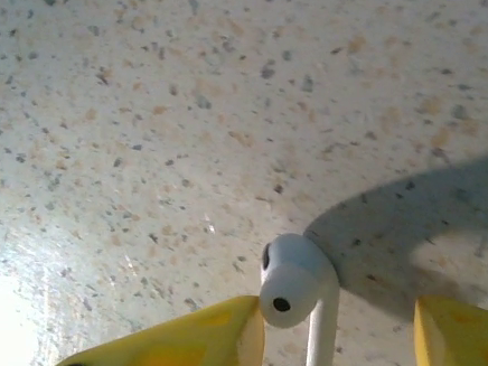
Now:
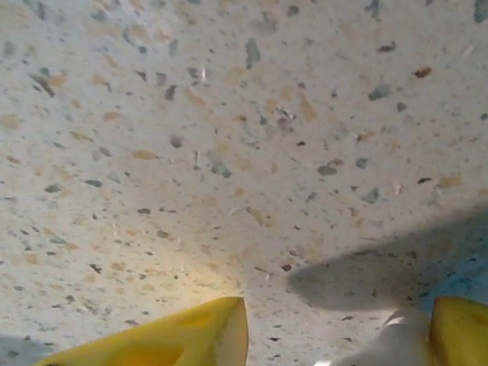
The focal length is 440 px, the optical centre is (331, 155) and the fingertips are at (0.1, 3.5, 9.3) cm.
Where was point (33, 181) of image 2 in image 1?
[107, 161]
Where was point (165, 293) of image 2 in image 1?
[203, 254]
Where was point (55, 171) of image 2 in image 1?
[116, 146]
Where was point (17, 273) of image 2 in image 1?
[109, 260]
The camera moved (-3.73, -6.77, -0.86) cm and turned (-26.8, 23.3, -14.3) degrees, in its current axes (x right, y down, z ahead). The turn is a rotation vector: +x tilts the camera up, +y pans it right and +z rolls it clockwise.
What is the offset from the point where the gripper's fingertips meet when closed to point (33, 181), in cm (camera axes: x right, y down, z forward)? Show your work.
Match in image 1: (107, 161)
Lens distortion: small
Without the rotation = (107, 161) rotated by (26.8, -23.3, 14.3) degrees = (-240, -243)
Disparity in y = -243 − 181 = -424 px
Pixels from centre = -243 − 155 = -398 px
Depth = (focal length × move down − pixels from centre × move ahead) / disparity = (440 × (-6.77) − (-398) × (-0.86)) / (-424) = (-2978.8 − 342.28) / (-424) = -3321.08 / (-424) = 7.8 cm
Right of the camera = (x − centre x) × depth / focal length = (33 − 331) × 7.8 / 440 = -5.3 cm
Down from the camera = (y − centre y) × depth / focal length = (181 − 155) × 7.8 / 440 = 0.5 cm
From the fingertips = (right, down, depth) − fingertips = (-5.3, 0.5, 7.8) − (0.1, 3.5, 9.3) = (-5.4, -3.0, -1.5) cm
Between the fingers? no
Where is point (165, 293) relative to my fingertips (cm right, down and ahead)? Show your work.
Match in image 1: (203, 254)
Lens distortion: small
Without the rotation = (203, 254) rotated by (26.8, -23.3, 14.3) degrees = (-39, -32)
Disparity in y = -32 − 293 = -325 px
Pixels from centre = -32 − 155 = -187 px
Depth = (focal length × move down − pixels from centre × move ahead) / disparity = (440 × (-6.77) − (-187) × (-0.86)) / (-325) = (-2978.8 − 160.82) / (-325) = -3139.62 / (-325) = 9.7 cm
Right of the camera = (x − centre x) × depth / focal length = (165 − 331) × 9.7 / 440 = -3.7 cm
Down from the camera = (y − centre y) × depth / focal length = (293 − 155) × 9.7 / 440 = 3.0 cm
From the fingertips = (right, down, depth) − fingertips = (-3.7, 3.0, 9.7) − (0.1, 3.5, 9.3) = (-3.8, -0.5, 0.4) cm
Between the fingers? maybe
